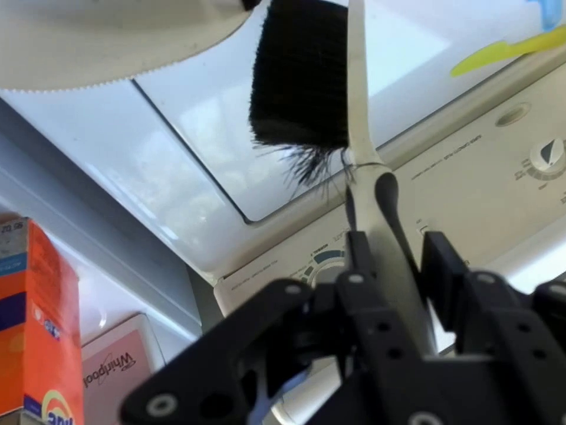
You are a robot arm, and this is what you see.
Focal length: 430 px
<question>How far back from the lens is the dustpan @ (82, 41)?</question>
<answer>Estimated at 0.320 metres.</answer>
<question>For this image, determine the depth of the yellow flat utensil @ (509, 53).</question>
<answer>Depth: 0.486 metres.</answer>
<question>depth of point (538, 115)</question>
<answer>The camera is 0.495 metres from point (538, 115).</answer>
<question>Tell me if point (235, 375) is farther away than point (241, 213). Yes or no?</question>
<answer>No.</answer>
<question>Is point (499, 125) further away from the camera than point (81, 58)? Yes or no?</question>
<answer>Yes.</answer>
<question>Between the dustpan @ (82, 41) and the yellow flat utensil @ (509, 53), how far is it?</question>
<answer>Close to 0.443 metres.</answer>
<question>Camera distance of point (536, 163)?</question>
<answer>I'd estimate 0.480 metres.</answer>
